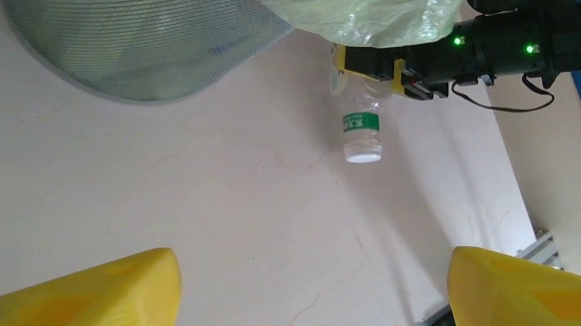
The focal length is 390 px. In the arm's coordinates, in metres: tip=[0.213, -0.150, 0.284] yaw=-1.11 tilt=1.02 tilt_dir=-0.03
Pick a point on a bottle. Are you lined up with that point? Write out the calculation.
Bottle: pixel (358, 97)
Where the gripper would land if lowered vertically: (96, 280)
Gap right in the picture: about 0.217 m
Gap up in the picture: about 0.189 m
Picture right, in the arm's axes = (cos(yaw), sin(yaw)) = (cos(-1.11), sin(-1.11)) = (0.445, -0.896)
Picture up, in the arm's axes = (-sin(yaw), cos(yaw)) = (0.896, 0.445)
Move = gap right * picture right + gap up * picture up = 0.217 * (0.445, -0.896) + 0.189 * (0.896, 0.445) = (0.266, -0.110) m
New position = tip + move = (0.213, -0.150) + (0.266, -0.110) = (0.479, -0.260) m
Distance to move = sqrt(0.266^2 + (-0.110)^2) = 0.288 m
Lined up (within 0.02 m)? 0.288 >= 0.02, so no
